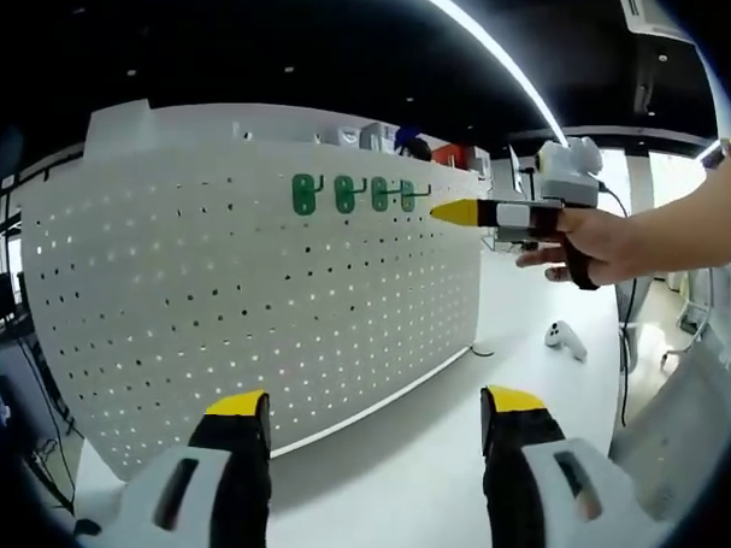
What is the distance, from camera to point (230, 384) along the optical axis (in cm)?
22.7

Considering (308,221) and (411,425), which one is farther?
(411,425)

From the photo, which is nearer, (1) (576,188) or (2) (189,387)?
(1) (576,188)

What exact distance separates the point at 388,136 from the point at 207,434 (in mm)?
3235

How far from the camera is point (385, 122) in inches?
130.25

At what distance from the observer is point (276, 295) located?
251 millimetres

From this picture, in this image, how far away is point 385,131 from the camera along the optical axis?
2.751 meters

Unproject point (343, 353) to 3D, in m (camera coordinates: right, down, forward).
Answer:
(-0.028, 0.101, 0.312)

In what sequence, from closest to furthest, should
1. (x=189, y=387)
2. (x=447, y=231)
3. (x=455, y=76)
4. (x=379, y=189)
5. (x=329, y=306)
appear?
(x=189, y=387) → (x=329, y=306) → (x=379, y=189) → (x=447, y=231) → (x=455, y=76)

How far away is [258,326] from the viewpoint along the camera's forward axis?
9.55 inches

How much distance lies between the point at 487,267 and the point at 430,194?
114.2 centimetres

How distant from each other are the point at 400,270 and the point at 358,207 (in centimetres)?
10.9

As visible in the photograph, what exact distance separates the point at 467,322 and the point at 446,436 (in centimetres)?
26.5

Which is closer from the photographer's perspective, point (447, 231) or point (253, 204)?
point (253, 204)

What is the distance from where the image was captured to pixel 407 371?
39.7 cm

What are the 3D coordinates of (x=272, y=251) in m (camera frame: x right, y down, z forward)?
(-0.093, -0.023, 0.243)

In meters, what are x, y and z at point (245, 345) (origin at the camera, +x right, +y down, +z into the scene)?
(-0.124, 0.073, 0.235)

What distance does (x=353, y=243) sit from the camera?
300mm

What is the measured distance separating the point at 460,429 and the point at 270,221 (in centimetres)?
36.0

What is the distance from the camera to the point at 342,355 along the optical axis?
0.312 m

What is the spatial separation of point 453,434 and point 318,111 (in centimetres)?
328.2

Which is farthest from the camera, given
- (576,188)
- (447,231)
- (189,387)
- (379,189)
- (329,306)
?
(447,231)

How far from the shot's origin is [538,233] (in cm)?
21.7
